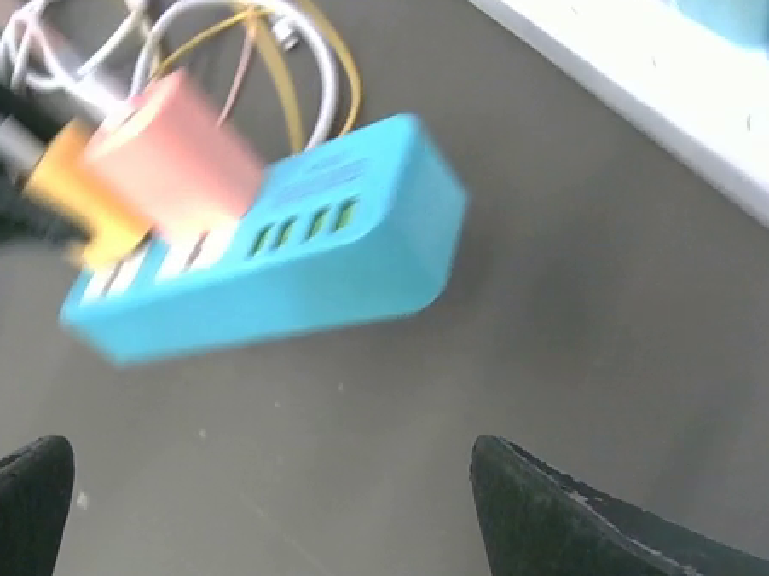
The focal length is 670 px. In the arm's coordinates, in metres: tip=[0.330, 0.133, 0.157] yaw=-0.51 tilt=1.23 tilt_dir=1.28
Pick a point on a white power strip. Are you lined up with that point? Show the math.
White power strip: at (706, 97)
Spot straight below the gripper: (463, 499)
Offset right in the image ≈ 0.104 m
Offset up in the image ≈ 0.129 m
Image right, in the arm's axes = (cos(yaw), sin(yaw)) = (cos(-0.51), sin(-0.51)) = (0.873, -0.488)
Image up, in the arm's axes = (-sin(yaw), cos(yaw)) = (0.488, 0.873)
Move = offset right × image right + offset up × image up = 0.104 × (0.873, -0.488) + 0.129 × (0.488, 0.873) = (0.154, 0.062) m
Target = tip + move = (0.330, 0.133) + (0.154, 0.062) = (0.484, 0.195) m
Distance to move = √(0.154² + 0.062²) = 0.166 m
Lined up (within 0.02 m)? 0.166 ≥ 0.02, so no
